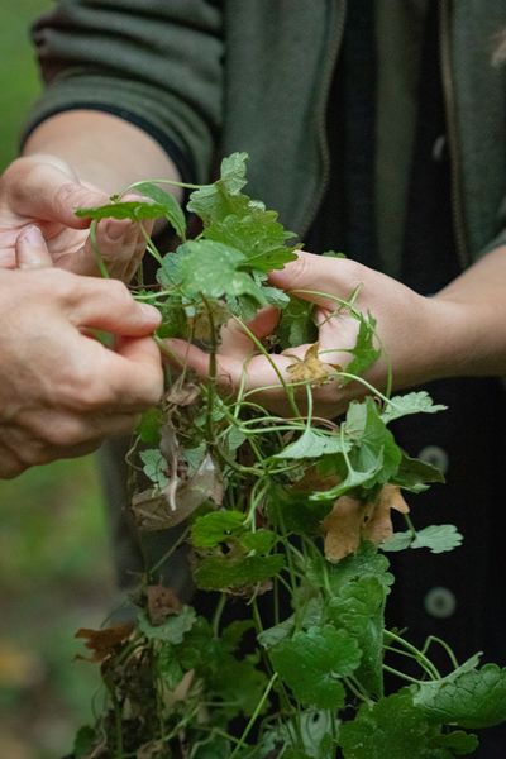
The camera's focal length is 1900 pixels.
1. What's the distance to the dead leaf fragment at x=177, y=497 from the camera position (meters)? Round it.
1.08
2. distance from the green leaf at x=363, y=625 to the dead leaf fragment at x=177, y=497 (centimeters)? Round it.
13
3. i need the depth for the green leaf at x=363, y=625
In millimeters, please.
1038
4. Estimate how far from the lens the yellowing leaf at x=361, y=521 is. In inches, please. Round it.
42
